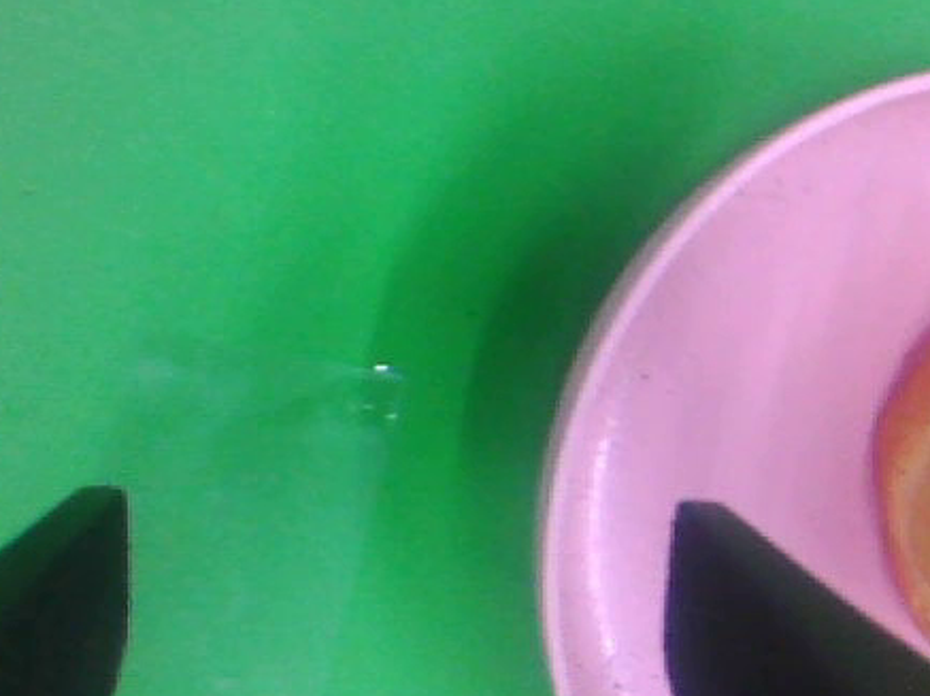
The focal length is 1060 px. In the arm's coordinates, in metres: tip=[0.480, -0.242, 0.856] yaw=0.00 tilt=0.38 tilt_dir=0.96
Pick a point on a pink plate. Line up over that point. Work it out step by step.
Pink plate: at (748, 343)
Going straight down, the gripper lands at: (297, 427)
Offset right in the image ≈ 0.093 m
Offset up in the image ≈ 0.015 m
Image right, in the arm's axes = (cos(yaw), sin(yaw)) = (cos(0.00), sin(0.00)) = (1.000, 0.000)
Image up, in the arm's axes = (-sin(yaw), cos(yaw)) = (0.000, 1.000)
Move = offset right × image right + offset up × image up = 0.093 × (1.000, 0.000) + 0.015 × (0.000, 1.000) = (0.093, 0.015) m
New position = tip + move = (0.480, -0.242) + (0.093, 0.015) = (0.573, -0.227) m
Distance to move = √(0.093² + 0.015²) = 0.094 m
Lined up already (within 0.02 m)? 0.094 ≥ 0.02, so no
